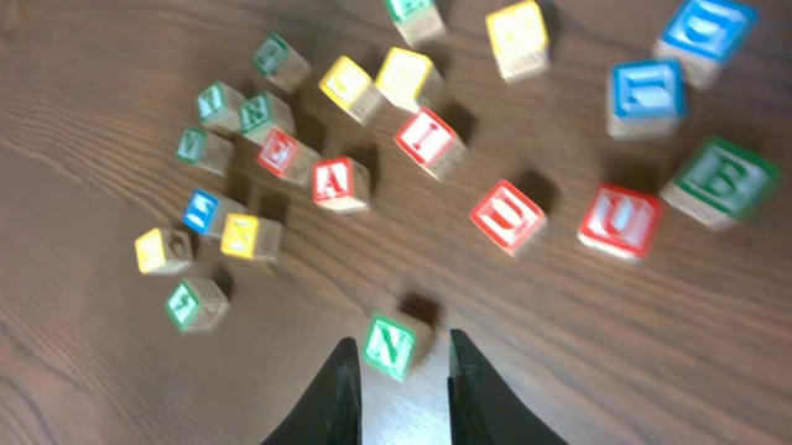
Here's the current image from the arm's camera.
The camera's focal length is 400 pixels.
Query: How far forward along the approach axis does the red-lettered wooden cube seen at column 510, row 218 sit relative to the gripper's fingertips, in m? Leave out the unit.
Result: 0.134
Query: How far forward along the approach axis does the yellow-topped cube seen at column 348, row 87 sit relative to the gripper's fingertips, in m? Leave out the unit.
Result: 0.225
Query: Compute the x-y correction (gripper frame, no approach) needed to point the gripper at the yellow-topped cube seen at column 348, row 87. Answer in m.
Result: left by 0.032 / up by 0.039
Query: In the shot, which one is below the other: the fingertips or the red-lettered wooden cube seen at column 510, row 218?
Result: the fingertips
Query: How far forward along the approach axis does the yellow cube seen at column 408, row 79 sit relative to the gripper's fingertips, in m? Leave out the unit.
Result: 0.207
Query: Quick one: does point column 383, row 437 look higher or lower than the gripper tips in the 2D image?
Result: lower
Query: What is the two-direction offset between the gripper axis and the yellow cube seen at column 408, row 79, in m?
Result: right by 0.010 / up by 0.046
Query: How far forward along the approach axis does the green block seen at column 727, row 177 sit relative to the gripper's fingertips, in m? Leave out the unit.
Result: 0.109
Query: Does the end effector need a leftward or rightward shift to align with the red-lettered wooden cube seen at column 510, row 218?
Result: right
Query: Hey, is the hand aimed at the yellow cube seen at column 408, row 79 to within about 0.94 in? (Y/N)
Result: N
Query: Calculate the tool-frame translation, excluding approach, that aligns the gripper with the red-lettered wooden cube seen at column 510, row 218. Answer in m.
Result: right by 0.066 / down by 0.021
